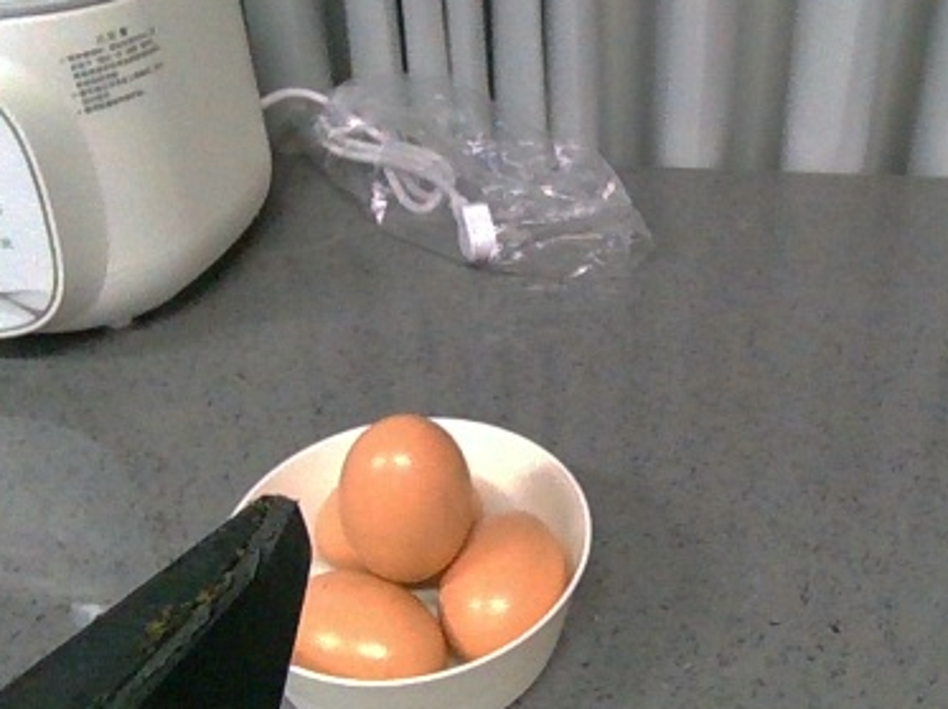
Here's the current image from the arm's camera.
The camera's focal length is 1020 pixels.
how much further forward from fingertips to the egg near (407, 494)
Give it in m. 0.159 m
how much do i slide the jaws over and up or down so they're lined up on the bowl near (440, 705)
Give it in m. Left 0.059 m, down 0.179 m
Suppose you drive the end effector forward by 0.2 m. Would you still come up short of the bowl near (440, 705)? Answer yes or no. No
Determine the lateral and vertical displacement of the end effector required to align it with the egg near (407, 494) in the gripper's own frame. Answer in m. Left 0.071 m, down 0.133 m
